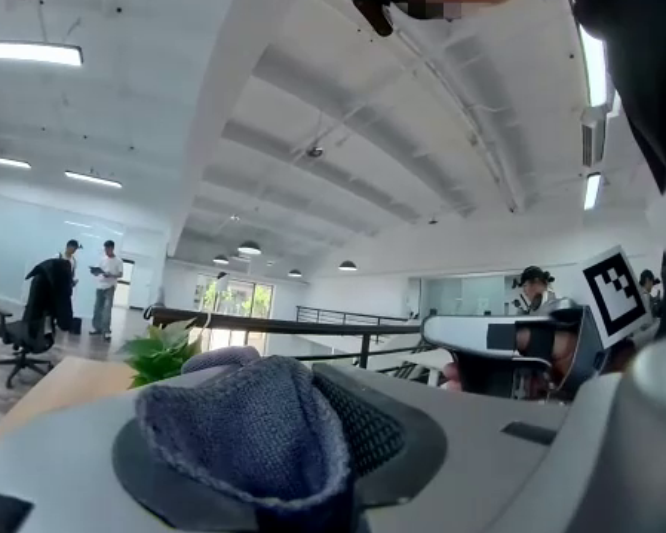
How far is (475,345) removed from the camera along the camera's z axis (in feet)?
0.491

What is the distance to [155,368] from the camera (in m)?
0.336

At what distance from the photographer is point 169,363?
0.355 meters

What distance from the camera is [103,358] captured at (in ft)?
6.163

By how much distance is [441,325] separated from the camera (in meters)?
0.169

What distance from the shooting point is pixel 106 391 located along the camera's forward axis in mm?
447

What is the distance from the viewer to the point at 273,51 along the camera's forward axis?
68.03 inches

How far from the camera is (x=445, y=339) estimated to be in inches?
6.47

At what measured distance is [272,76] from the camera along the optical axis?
6.402ft
